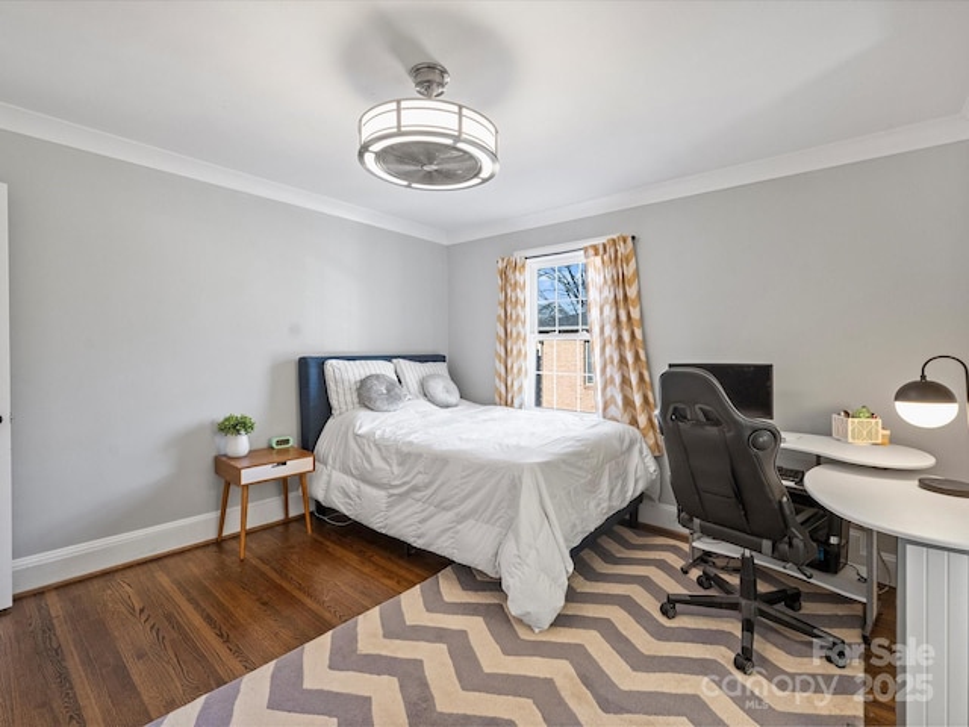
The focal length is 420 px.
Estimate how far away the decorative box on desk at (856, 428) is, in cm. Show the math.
Opposite edges: (830, 426), (882, 431)
Real size ≈ 27.0 cm
Size in the image = √((882 - 830)² + (431 - 426)²) = 52 px
Distance = focal length · real size / size in the image = 420 · 27.0 / 52 = 218.1 cm
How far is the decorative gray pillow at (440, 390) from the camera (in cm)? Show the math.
Opposite edges: (421, 390), (459, 390)
Real size ≈ 32.6 cm
Size in the image = 459 - 421 = 38 px
Distance = focal length · real size / size in the image = 420 · 32.6 / 38 = 360.3 cm
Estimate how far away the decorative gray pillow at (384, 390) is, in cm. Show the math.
Opposite edges: (357, 393), (406, 393)
Real size ≈ 37.9 cm
Size in the image = 406 - 357 = 49 px
Distance = focal length · real size / size in the image = 420 · 37.9 / 49 = 324.9 cm
